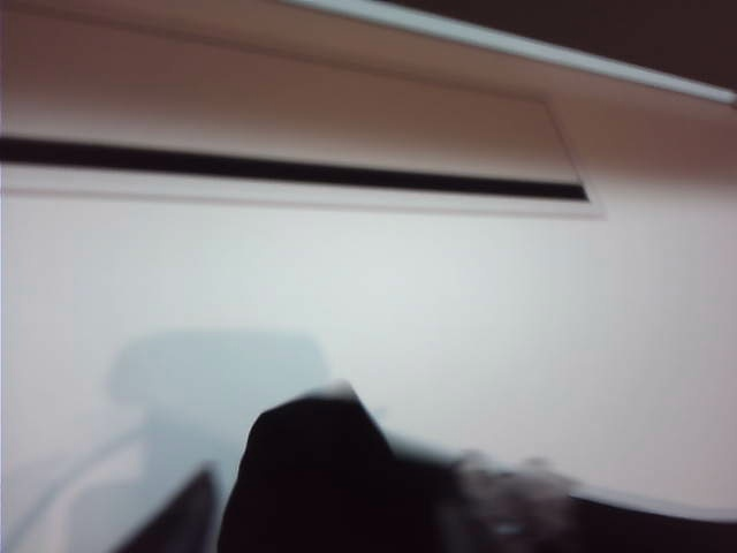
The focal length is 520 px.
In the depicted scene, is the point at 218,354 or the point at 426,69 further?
the point at 426,69

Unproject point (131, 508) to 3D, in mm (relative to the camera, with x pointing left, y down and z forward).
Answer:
(89, 83, 190)

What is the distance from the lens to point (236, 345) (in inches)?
9.14

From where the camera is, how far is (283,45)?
1.071 feet

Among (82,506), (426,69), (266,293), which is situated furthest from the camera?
(426,69)

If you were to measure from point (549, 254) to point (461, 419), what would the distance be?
0.142 metres

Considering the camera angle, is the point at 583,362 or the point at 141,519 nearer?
the point at 141,519

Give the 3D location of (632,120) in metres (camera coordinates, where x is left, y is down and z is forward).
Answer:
(-0.232, -0.143, 0.479)

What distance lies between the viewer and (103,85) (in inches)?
10.24

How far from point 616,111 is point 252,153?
1.152 ft

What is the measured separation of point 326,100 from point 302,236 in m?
0.101

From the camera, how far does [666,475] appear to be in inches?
11.97

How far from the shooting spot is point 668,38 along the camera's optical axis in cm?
44.9

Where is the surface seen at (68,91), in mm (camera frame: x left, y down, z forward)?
(148, -89, 250)

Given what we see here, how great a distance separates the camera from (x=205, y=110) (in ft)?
0.920

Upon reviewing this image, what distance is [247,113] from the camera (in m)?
0.291

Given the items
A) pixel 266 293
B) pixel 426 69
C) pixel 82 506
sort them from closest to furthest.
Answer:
1. pixel 82 506
2. pixel 266 293
3. pixel 426 69

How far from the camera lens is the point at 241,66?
11.96 inches

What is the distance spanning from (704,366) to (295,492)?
11.32 inches

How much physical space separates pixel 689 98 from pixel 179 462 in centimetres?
59.5

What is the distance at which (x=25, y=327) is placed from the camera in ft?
0.660

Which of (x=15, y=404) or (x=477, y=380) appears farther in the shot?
(x=477, y=380)

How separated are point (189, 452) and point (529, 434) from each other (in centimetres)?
16.9
